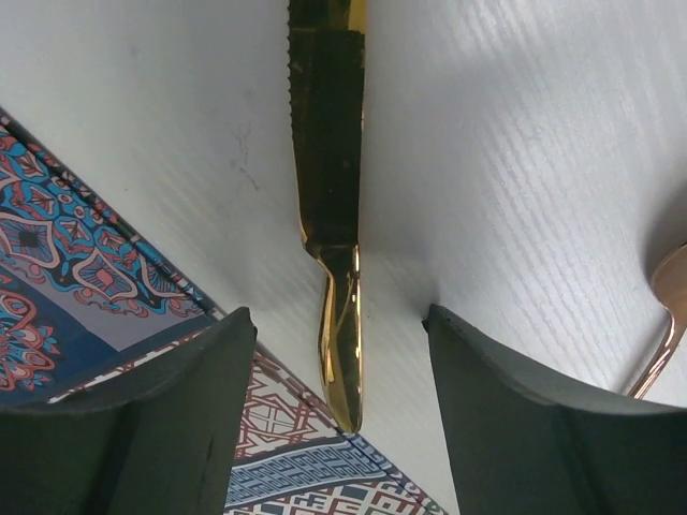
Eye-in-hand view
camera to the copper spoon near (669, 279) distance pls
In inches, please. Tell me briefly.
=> I'd say 4.9 inches.
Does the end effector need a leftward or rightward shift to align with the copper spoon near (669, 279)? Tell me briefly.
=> Should be right.
